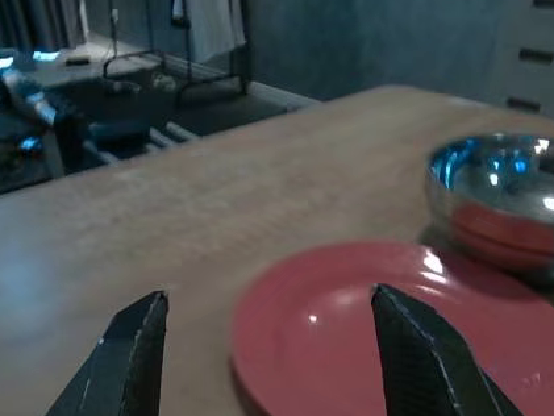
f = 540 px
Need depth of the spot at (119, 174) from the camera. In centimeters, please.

56.2 cm.

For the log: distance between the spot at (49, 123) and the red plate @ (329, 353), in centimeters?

121.4 cm.

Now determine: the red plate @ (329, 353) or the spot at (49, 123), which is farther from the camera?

The spot at (49, 123).

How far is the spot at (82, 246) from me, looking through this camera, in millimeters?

433 mm.

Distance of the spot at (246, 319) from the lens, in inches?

13.1 in.

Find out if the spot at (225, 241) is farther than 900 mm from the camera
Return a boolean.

False

